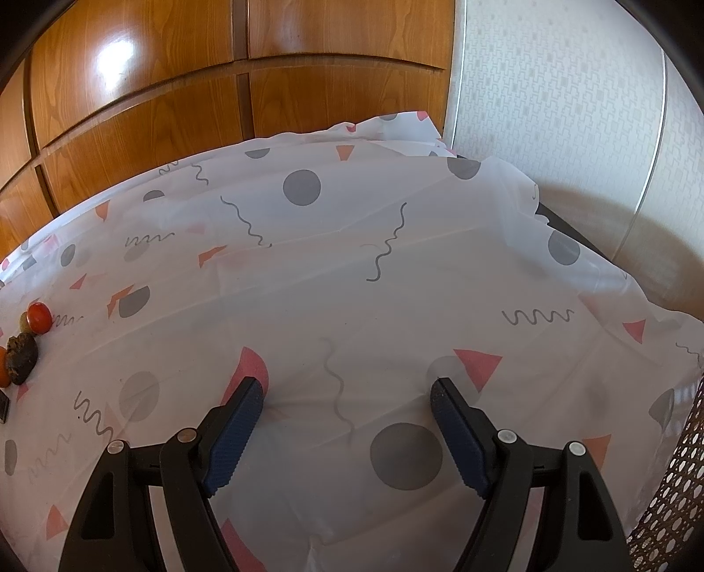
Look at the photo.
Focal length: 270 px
- Give me the depth of the point at (417,192). No need to be exact. Say it as you would aloud.
- one hundred ninety-six millimetres
- distance from camera to the point at (234,177)? No need to be exact. Say it as you would aloud.
- two hundred fifty-two millimetres
- Using depth, how far is the point at (284,407) from the point at (479,137)? No need to be exact. Say it as you would aloud.
- five hundred forty-one millimetres
- Find the distance between the point at (479,137) and the camera. No need to be exact. Say it as you would aloud.
- three hundred ninety-four millimetres
- please estimate depth for the point at (399,87)
No need to be exact. Say it as you would aloud.
- three hundred fifty-nine millimetres
- Depth estimate for the point at (253,419), please. No need to be exact. Say it as you would aloud.
- ninety-nine millimetres
- How far from the point at (515,366) is the point at (399,87)? No need to be exact. Say it as you would aloud.
- four hundred eighty-seven millimetres
- What's the length of the vector from the point at (417,192) to the point at (234,177)? No need to be exact. Say it as you would aloud.
- one hundred ninety-two millimetres
